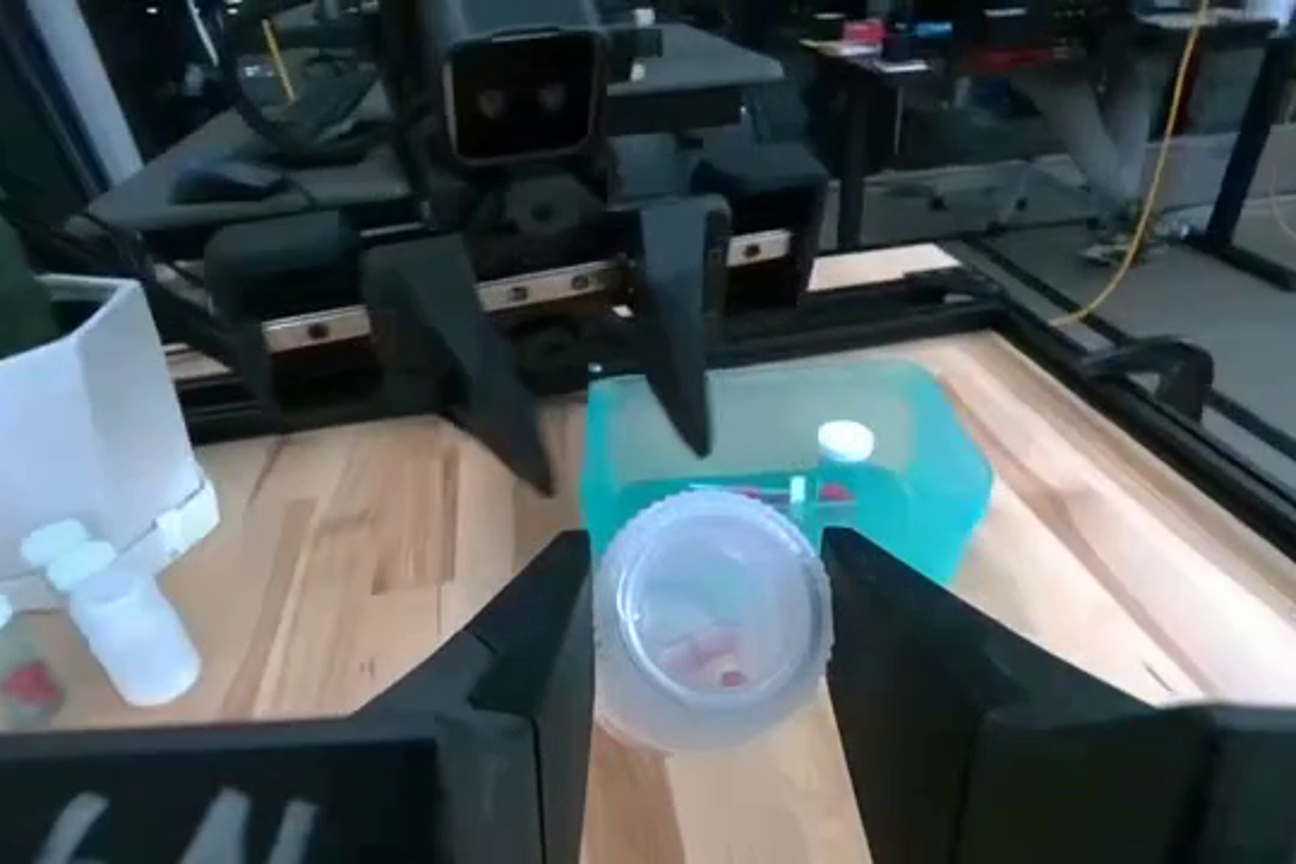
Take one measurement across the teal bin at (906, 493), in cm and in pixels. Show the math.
Actual size ≈ 18.6 cm
Endpoints: (586, 442), (993, 479)
Size in the image = √((993 − 586)² + (479 − 442)²) = 409 px
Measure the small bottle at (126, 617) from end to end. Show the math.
Actual size ≈ 7.7 cm
Endpoints: (83, 546), (173, 696)
Size in the image = √((173 − 83)² + (696 − 546)²) = 175 px
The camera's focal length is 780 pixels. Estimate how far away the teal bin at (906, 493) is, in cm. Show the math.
Distance = focal length × actual size / size in the image = 780 × 18.6 / 409 = 35.5 cm
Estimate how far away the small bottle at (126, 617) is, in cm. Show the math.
Distance = focal length × actual size / size in the image = 780 × 7.7 / 175 = 34.3 cm
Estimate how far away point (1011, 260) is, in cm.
281.3
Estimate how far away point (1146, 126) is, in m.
2.552
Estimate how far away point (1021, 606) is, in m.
0.353
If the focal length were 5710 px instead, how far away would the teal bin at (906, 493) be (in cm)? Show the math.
Distance = focal length × actual size / size in the image = 5710 × 18.6 / 409 = 259.7 cm
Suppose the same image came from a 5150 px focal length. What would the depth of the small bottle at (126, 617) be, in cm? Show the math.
Distance = focal length × actual size / size in the image = 5150 × 7.7 / 175 = 226.6 cm
